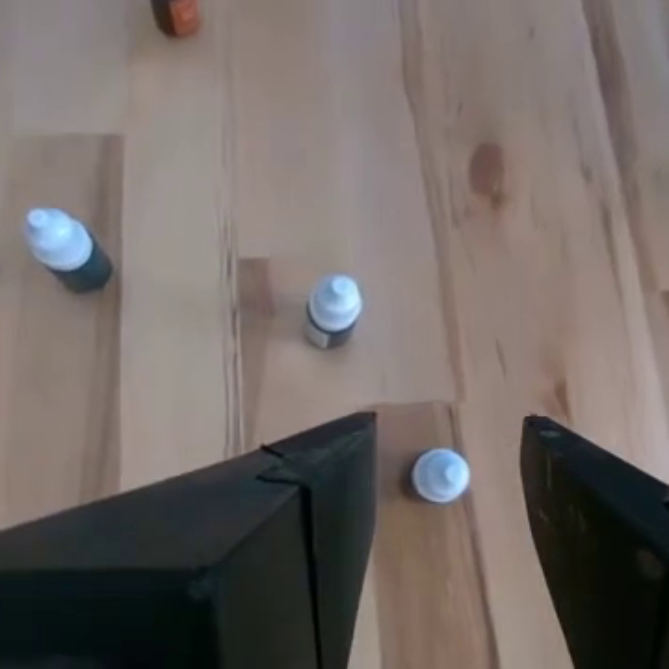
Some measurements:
[request] If something is placed just right of the white cap seen at column 439, row 467 in the picture, is it on the side of the white cap seen at column 439, row 467 that faces the bottle seen at column 64, row 248?
[reply] No.
[request] Which side edge, right or left, could the white cap seen at column 439, row 467 reach with the shorter sideways trip?
[reply] Right.
[request] To close the sideways distance to the bottle seen at column 64, row 248, should the arm shift right or left as seen by the wrist camera?
[reply] Left.
[request] Counting pixel rows from the top of the image, which of the bottle seen at column 64, row 248 or the white cap seen at column 439, row 467 has the lower row index?
[reply] The bottle.
